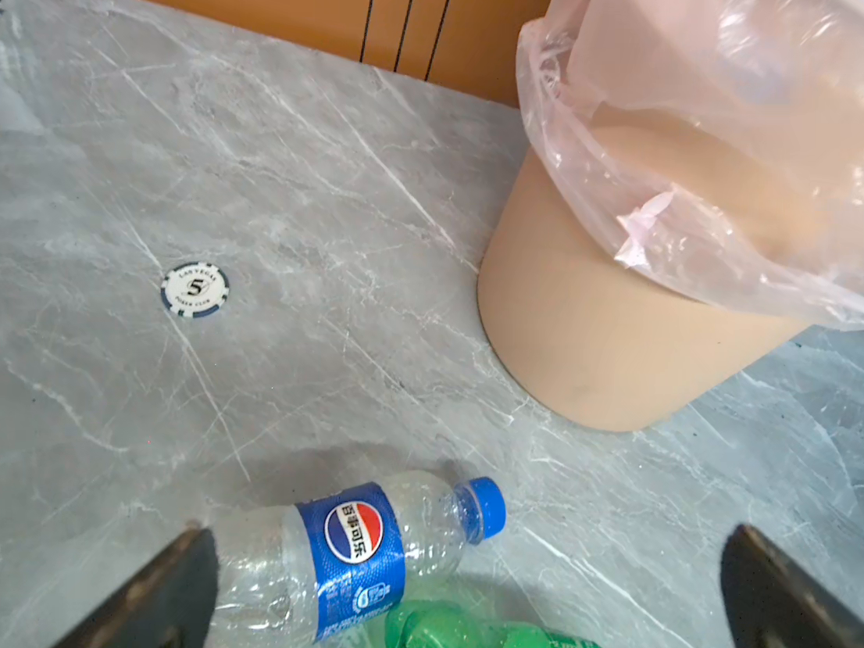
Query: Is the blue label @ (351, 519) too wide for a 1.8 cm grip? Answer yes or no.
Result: Yes.
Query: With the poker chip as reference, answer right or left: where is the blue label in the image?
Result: Right.
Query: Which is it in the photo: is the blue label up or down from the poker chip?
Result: Down.
